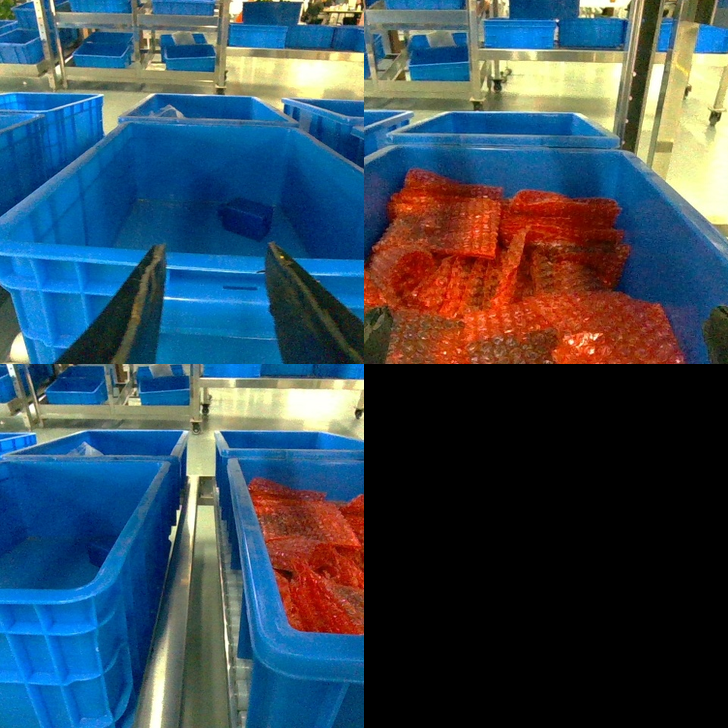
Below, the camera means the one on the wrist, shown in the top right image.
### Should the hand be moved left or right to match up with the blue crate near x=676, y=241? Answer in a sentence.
To bring the tool in line with the blue crate near x=676, y=241, nudge it right.

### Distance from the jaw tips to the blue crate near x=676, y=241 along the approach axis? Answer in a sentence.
The forward offset of the blue crate near x=676, y=241 from the gripper's fingertips along the gripper's pointing direction is 188 millimeters.

